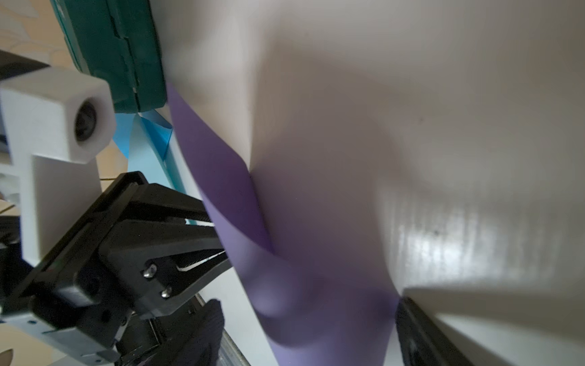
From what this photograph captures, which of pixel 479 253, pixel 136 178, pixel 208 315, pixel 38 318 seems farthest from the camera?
pixel 136 178

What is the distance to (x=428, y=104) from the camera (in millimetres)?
60

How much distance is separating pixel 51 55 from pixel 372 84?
777 millimetres

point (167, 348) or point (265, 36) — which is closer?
point (167, 348)

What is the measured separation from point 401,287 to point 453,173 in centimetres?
4.7

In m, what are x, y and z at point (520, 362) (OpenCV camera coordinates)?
(0.068, 0.050, 0.064)

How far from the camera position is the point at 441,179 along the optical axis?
65 mm

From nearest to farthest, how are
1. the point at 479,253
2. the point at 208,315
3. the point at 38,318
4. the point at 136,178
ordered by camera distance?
the point at 479,253 → the point at 208,315 → the point at 38,318 → the point at 136,178

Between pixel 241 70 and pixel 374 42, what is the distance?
0.067 meters

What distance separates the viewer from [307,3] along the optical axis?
0.247 feet

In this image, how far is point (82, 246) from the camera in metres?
0.122

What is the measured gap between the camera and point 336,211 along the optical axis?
98 millimetres

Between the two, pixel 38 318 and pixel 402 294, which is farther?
pixel 38 318

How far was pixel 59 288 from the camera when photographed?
110 mm

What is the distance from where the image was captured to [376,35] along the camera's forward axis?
0.209 feet

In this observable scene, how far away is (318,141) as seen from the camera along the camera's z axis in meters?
0.092

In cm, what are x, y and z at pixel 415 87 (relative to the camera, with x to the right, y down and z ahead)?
(3.4, -2.4, 6.1)

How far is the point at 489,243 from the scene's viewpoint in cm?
6.1

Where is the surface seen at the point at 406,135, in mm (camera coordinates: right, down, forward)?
(34, -13, 67)

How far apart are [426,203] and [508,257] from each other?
24 millimetres

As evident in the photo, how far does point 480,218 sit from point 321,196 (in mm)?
57

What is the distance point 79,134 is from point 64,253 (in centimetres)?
5.9

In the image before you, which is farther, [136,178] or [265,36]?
[136,178]
